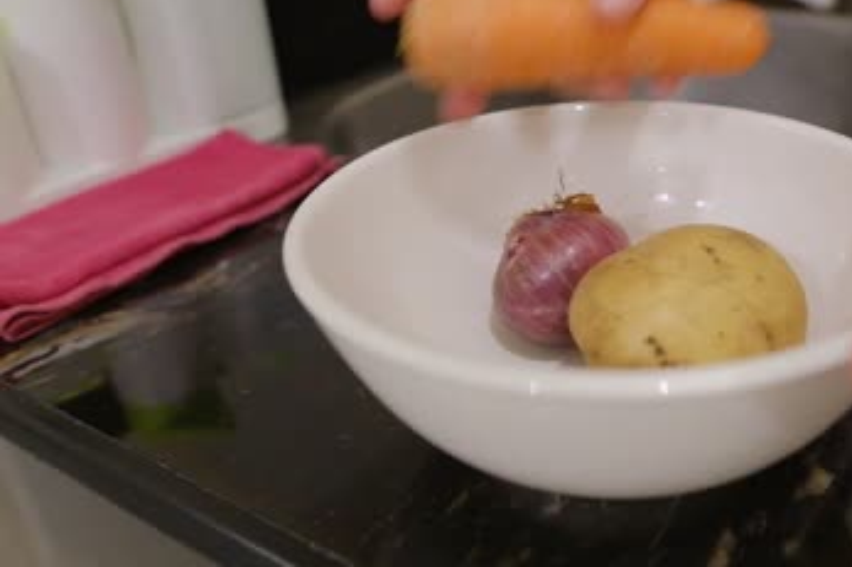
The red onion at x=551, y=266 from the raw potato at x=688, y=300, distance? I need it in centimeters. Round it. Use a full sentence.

The straight-line distance between the red onion at x=551, y=266 and the raw potato at x=688, y=300 is 7 cm.

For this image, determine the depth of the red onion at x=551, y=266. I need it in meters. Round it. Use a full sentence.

The red onion at x=551, y=266 has a depth from the camera of 0.53 m.

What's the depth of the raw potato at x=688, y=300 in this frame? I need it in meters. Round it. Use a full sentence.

The camera sees the raw potato at x=688, y=300 at a depth of 0.48 m.

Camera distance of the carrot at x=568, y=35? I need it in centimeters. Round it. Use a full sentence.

The camera is separated from the carrot at x=568, y=35 by 54 cm.

